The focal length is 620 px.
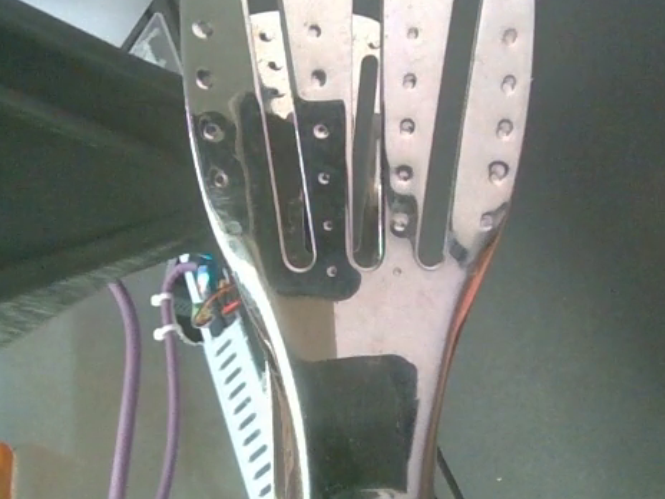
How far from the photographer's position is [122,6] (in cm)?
59.5

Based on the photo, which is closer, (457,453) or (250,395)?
(457,453)

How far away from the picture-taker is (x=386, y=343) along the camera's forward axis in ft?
0.266

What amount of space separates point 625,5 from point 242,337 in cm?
28.1

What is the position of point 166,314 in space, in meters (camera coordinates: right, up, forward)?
(-0.120, -0.048, 0.455)

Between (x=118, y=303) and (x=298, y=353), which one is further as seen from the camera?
(x=118, y=303)

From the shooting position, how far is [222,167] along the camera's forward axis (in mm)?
78

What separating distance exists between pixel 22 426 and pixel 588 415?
1.792ft

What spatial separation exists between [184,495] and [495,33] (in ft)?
1.314

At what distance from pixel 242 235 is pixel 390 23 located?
0.105 feet

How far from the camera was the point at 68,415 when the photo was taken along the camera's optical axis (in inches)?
21.38

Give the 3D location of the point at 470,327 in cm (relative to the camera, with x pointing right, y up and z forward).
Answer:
(6.6, -3.7, 29.3)

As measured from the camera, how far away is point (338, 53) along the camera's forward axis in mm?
77

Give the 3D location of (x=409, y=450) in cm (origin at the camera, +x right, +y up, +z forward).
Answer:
(1.0, -2.7, 8.2)

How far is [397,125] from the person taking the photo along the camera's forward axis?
0.257 feet

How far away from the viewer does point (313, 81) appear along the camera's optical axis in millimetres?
77

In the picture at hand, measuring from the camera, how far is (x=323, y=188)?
7.9 centimetres

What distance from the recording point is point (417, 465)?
0.082 m

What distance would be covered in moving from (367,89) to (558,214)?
22.2 centimetres

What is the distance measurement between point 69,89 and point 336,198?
0.053 meters

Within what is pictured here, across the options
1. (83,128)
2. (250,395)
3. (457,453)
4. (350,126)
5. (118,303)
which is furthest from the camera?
(118,303)

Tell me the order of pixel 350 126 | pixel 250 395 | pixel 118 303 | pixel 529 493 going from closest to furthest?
pixel 350 126 → pixel 529 493 → pixel 250 395 → pixel 118 303
